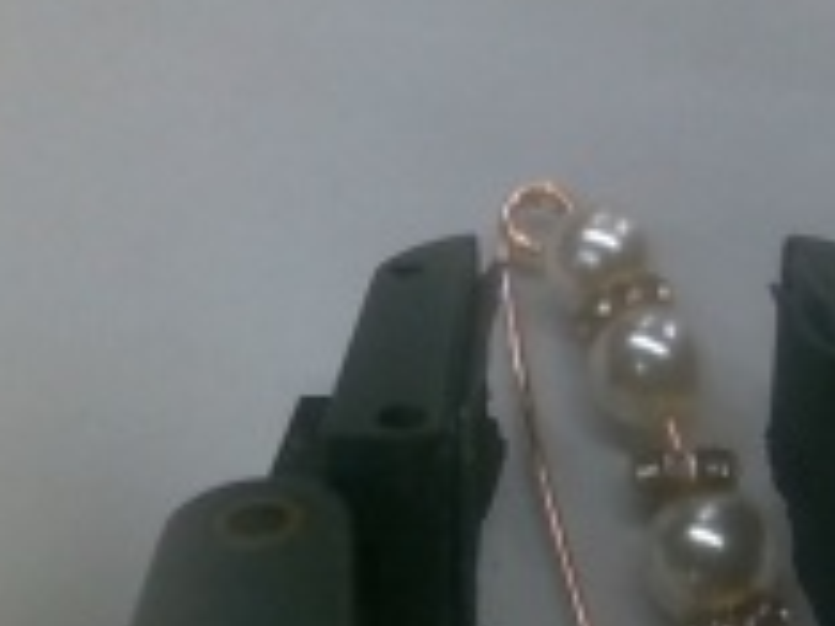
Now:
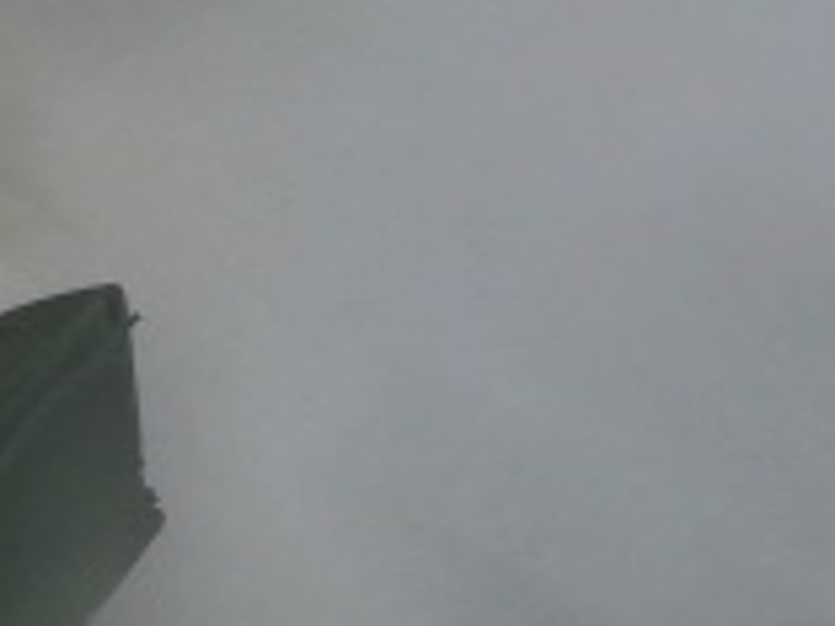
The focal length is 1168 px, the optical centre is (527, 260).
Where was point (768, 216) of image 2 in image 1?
out of view
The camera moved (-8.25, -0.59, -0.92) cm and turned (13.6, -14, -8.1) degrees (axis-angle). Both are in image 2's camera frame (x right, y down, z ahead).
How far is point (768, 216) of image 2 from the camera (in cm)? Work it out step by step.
Same point in image 1: out of view, so can't triangulate
Estimated depth ≈ 18.4 cm
